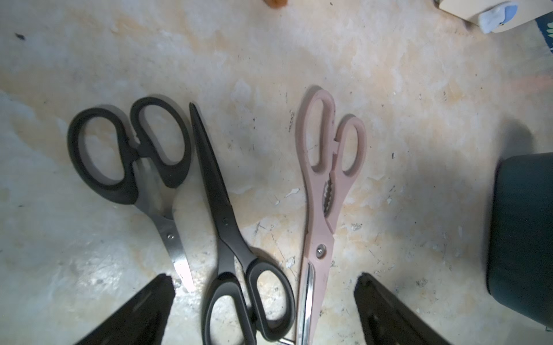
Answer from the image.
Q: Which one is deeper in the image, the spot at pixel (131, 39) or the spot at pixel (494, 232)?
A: the spot at pixel (494, 232)
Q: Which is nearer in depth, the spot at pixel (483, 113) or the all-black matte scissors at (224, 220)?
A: the all-black matte scissors at (224, 220)
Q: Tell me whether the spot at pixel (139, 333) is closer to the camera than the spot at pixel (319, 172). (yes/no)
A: yes
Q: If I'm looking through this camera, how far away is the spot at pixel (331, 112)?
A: around 16.4 cm
